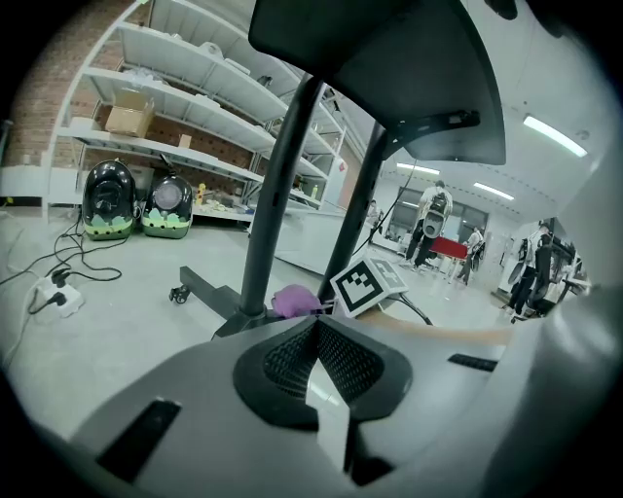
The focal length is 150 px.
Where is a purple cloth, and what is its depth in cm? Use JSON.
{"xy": [293, 302], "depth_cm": 28.2}
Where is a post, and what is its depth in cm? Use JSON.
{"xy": [288, 146], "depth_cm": 20.8}
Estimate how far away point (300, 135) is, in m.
0.208
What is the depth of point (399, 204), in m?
5.142
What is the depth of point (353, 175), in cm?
424.2
